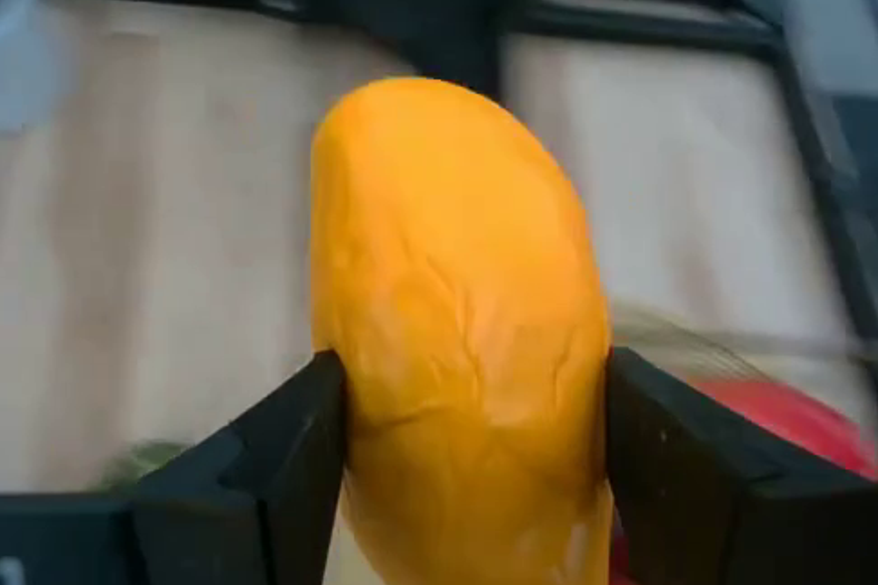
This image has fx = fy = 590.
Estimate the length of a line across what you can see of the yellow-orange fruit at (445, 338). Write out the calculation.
Real size ≈ 5.2 cm
Endpoints: (313, 343), (608, 334)
Apparent size = √((608 - 313)² + (343 - 334)²) = 295 px
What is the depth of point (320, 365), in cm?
9.7
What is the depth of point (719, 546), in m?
0.066
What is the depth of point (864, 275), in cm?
44.2
